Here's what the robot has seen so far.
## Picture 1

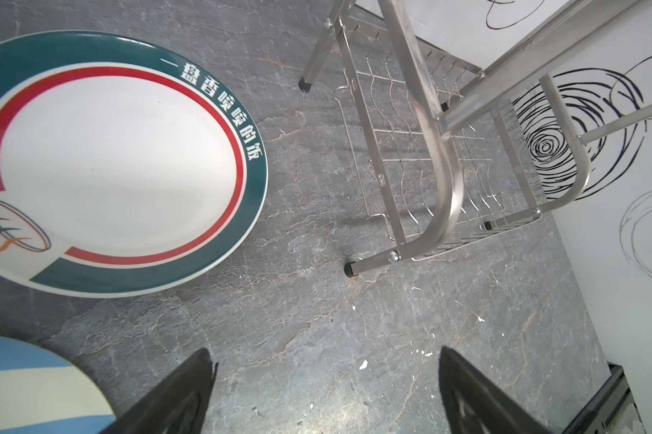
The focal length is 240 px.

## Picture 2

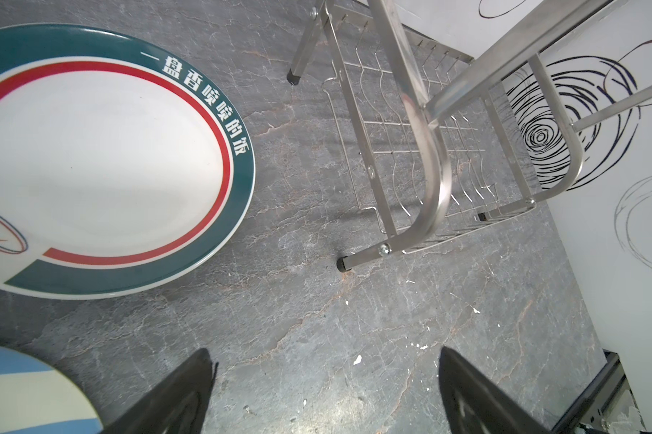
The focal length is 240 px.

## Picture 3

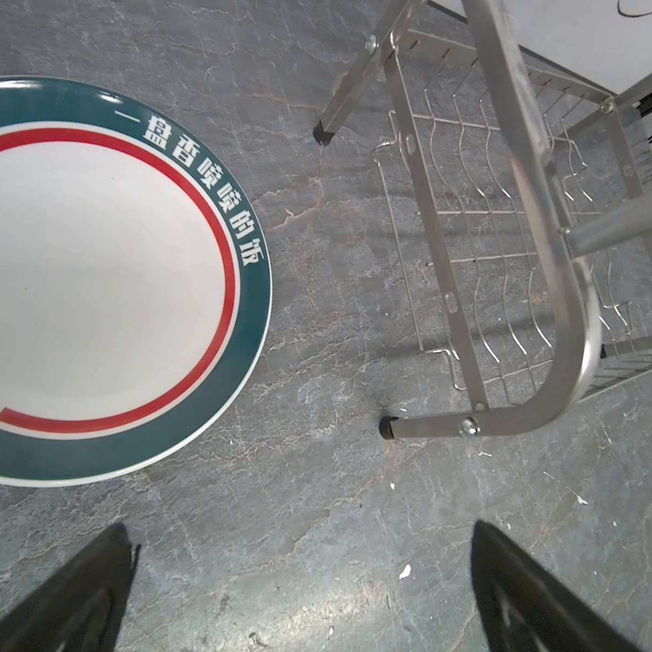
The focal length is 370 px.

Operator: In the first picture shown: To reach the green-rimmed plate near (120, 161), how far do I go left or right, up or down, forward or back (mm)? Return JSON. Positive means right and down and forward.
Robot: {"right_mm": -164, "down_mm": -40, "forward_mm": 135}
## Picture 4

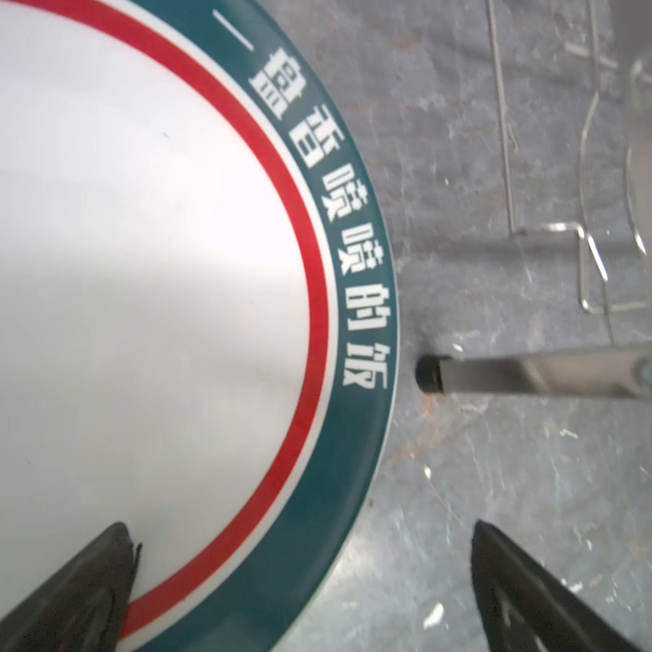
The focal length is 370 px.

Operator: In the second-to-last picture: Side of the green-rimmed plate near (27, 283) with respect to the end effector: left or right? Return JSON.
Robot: {"answer": "left"}
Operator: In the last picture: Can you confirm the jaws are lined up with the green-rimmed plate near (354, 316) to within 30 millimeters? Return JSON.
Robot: {"answer": false}
